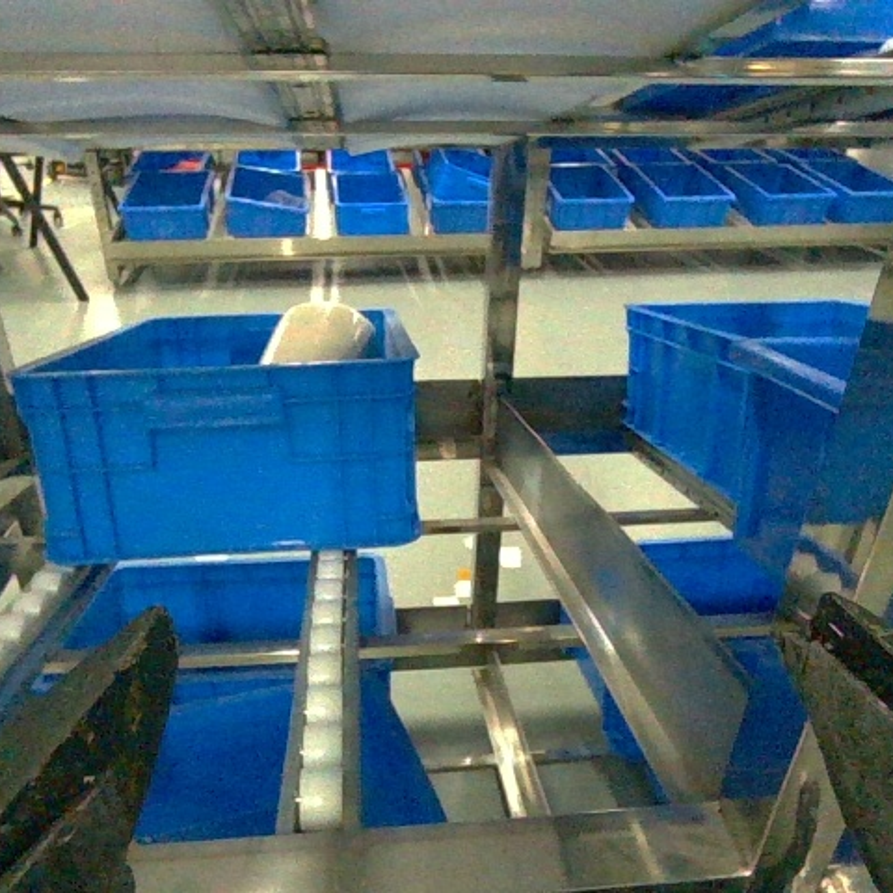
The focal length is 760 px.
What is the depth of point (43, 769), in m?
0.07
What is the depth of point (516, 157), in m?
0.88
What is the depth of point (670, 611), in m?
0.46
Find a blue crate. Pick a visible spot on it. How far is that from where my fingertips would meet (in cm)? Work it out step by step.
Where the fingertips would meet: pixel (493, 634), depth ≈ 10.0 cm
Blue crate: pixel (177, 447), depth ≈ 59.4 cm
Forward = object depth − fingertip depth = 59.4 − 10.0 = 49.4 cm
Right of the fingertips ≈ -20.6 cm
Down from the fingertips ≈ -3.6 cm
Total distance = √(forward² + right² + down²) = √(49.4² + (-20.6)² + (-3.6)²) = 53.6 cm
